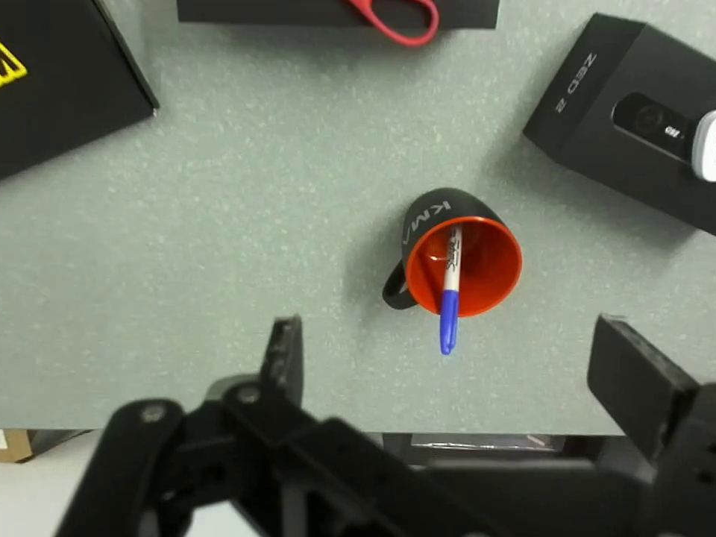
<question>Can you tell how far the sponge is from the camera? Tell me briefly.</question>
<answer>I can't tell, because I don't see any sponge.</answer>
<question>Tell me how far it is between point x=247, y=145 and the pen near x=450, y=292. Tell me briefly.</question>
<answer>0.208 meters or so.</answer>
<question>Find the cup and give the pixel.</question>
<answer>x=491, y=262</answer>
